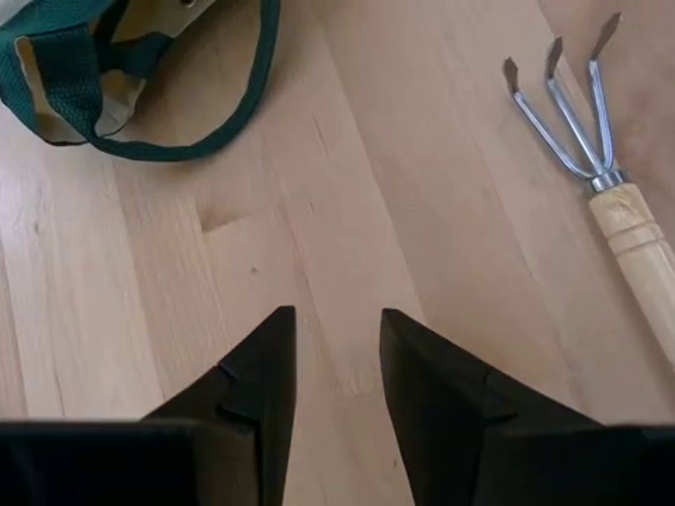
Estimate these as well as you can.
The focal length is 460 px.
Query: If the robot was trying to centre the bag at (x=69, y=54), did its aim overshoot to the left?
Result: no
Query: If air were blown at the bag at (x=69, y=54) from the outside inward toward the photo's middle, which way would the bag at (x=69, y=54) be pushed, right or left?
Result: right
